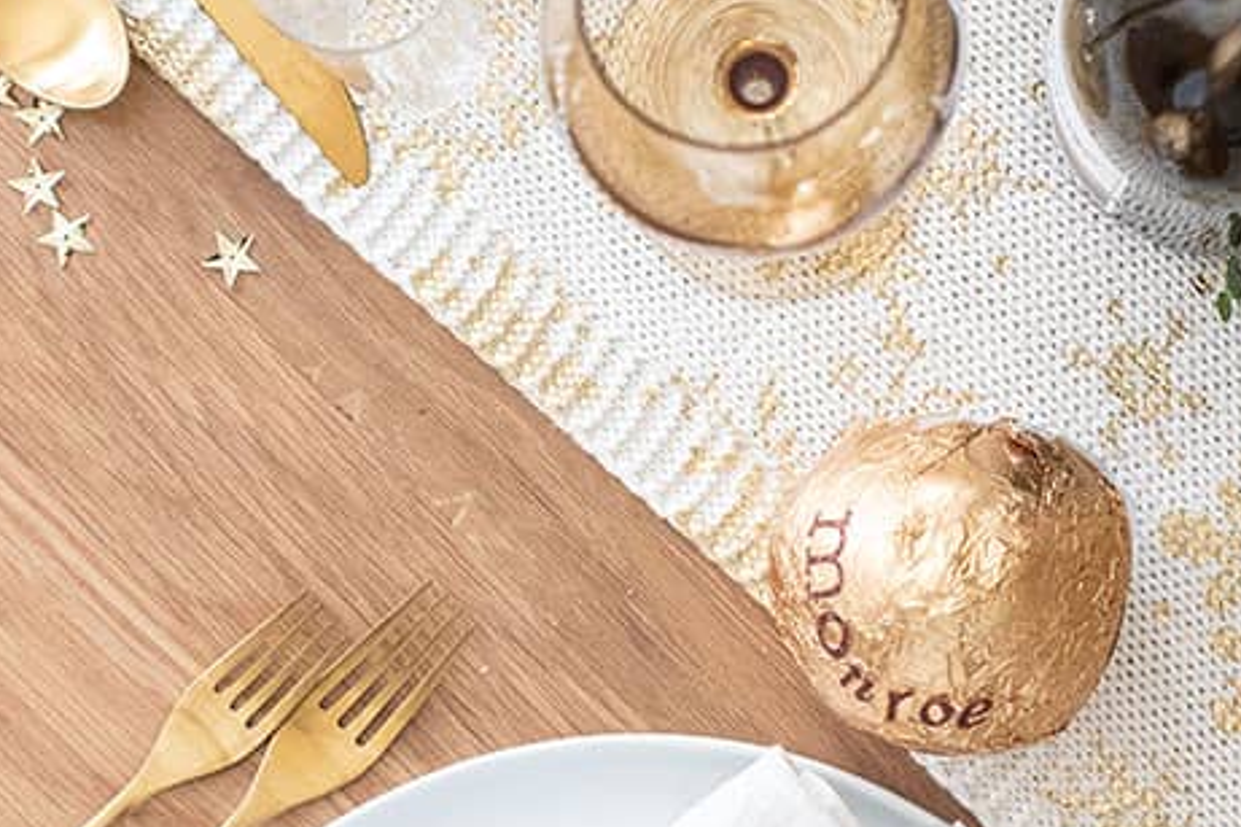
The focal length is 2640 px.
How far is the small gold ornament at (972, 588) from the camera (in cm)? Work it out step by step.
Opposite edges: (766, 584), (1130, 584)
Actual size ≈ 11.4 cm
Size in pixels = 1130 - 766 = 364 px
Distance from the camera = focal length × actual size / size in pixels = 2640 × 11.4 / 364 = 82.7 cm
